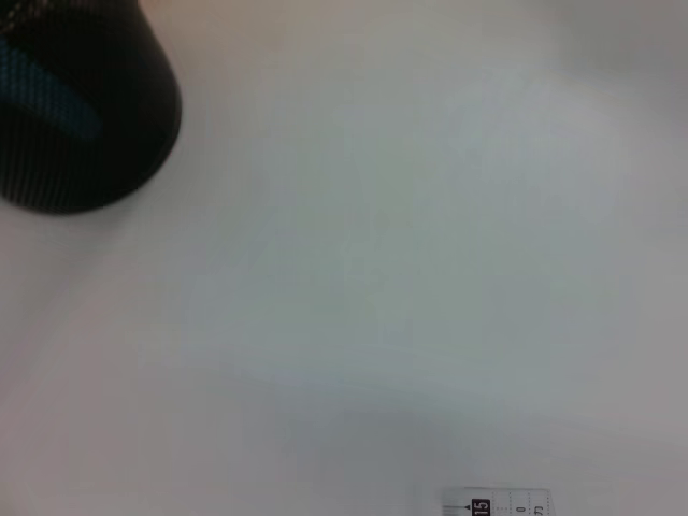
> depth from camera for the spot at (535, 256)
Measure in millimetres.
219
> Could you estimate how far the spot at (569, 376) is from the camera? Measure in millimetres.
208
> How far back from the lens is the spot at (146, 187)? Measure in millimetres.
230
